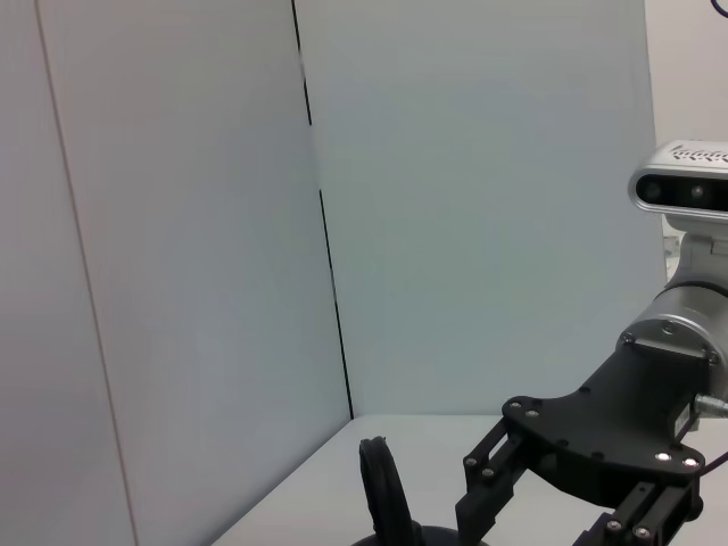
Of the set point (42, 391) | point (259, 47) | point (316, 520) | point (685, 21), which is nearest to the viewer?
point (42, 391)

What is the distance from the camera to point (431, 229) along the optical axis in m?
0.88

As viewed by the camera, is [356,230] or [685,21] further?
[685,21]

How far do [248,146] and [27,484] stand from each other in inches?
16.64

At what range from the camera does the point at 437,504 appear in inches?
25.75

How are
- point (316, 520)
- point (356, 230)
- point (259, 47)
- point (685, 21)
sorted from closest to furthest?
point (316, 520) < point (259, 47) < point (356, 230) < point (685, 21)

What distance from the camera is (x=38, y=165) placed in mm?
517

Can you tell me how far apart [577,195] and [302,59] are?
15.12 inches

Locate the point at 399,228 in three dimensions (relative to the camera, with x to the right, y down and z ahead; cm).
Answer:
(5.6, -6.2, 89.3)

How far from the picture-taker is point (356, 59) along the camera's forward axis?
2.842ft

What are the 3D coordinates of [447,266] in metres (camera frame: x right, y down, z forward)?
(0.116, -0.012, 0.877)

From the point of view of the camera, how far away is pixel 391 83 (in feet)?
2.81

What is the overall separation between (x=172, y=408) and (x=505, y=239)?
44.1cm

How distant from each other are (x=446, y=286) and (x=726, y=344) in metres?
0.56

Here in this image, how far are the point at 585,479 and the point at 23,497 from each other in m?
0.38

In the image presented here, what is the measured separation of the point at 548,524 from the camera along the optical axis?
587 millimetres

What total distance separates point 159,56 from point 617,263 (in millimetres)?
539

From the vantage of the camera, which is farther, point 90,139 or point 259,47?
point 259,47

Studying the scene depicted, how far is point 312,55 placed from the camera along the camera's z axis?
35.00 inches

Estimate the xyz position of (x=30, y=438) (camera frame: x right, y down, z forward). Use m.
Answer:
(-0.229, 0.114, 0.492)

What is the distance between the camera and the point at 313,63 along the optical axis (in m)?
0.89

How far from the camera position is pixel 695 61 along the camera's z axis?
1.26m

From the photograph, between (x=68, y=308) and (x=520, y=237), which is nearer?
(x=68, y=308)
